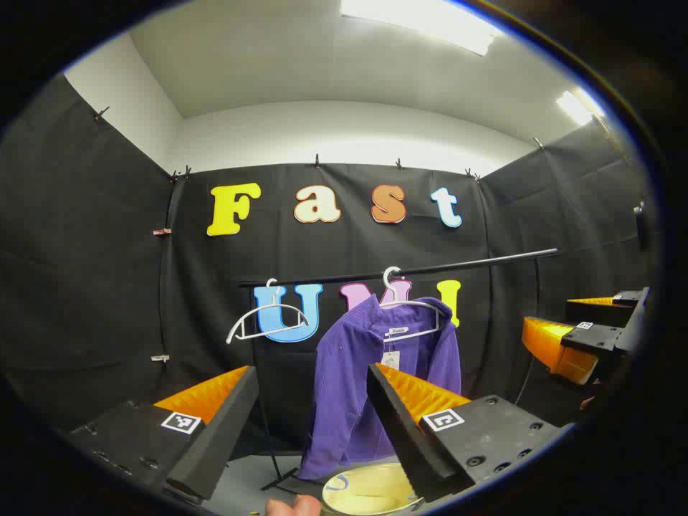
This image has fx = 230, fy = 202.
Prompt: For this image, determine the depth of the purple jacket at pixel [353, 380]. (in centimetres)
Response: 43.9 centimetres

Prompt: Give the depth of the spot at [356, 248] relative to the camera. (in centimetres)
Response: 111.9 centimetres

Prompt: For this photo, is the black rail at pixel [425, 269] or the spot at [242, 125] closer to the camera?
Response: the black rail at pixel [425, 269]

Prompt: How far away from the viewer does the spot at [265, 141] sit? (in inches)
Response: 61.6 inches

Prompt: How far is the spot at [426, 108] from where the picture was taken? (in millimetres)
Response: 1939 millimetres

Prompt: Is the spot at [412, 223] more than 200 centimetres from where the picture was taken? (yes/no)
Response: no

